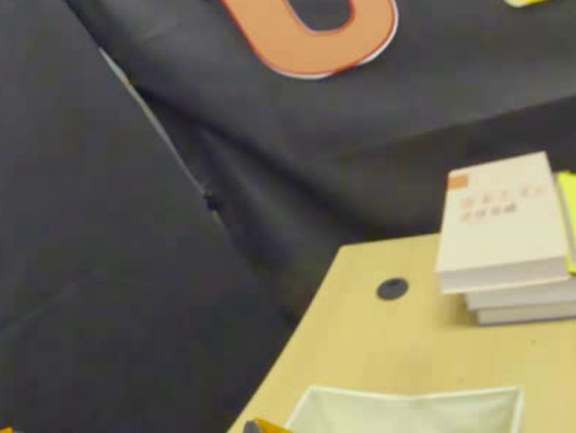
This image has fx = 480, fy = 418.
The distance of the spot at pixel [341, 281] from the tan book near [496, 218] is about 344 mm.
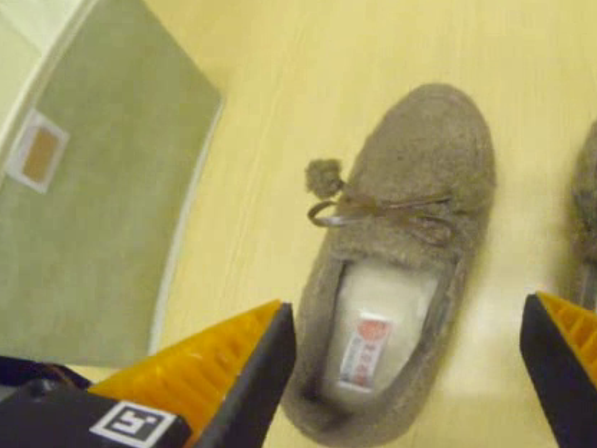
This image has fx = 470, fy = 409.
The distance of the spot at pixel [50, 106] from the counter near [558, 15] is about 385 mm.
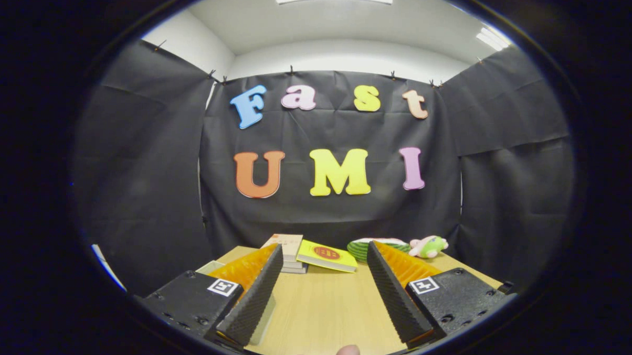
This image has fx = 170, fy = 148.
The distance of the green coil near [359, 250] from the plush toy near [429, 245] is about 343 mm.
